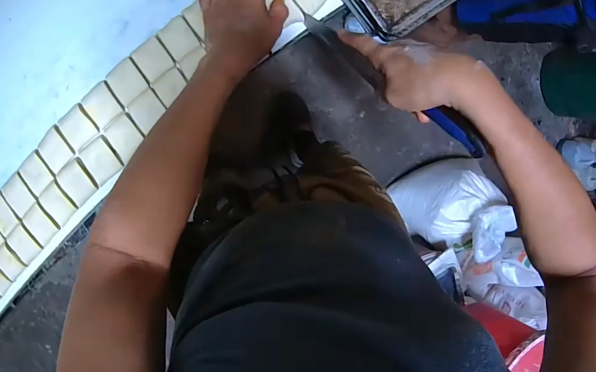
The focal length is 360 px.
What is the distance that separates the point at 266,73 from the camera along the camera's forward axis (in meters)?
1.230

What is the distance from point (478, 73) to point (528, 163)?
0.297 ft

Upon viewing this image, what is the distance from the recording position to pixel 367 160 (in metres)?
1.402

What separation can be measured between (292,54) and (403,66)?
3.171 ft

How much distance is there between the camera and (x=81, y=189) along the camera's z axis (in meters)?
0.423

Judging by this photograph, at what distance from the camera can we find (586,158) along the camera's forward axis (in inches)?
53.52

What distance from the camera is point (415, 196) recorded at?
1319mm

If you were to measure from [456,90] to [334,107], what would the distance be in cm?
103.5

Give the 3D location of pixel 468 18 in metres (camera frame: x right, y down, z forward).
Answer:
(0.438, -0.434, 0.790)

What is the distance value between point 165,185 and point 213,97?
0.353ft

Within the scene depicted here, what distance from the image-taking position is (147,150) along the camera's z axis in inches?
12.76

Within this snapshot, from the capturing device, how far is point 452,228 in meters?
1.194

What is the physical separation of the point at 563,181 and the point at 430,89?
15.0 centimetres

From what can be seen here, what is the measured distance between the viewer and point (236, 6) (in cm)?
37.9

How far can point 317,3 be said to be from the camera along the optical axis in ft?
1.486

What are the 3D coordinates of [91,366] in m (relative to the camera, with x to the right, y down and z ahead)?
(-0.133, 0.116, 0.186)

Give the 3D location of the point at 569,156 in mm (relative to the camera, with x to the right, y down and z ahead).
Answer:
(1375, -155, 1456)
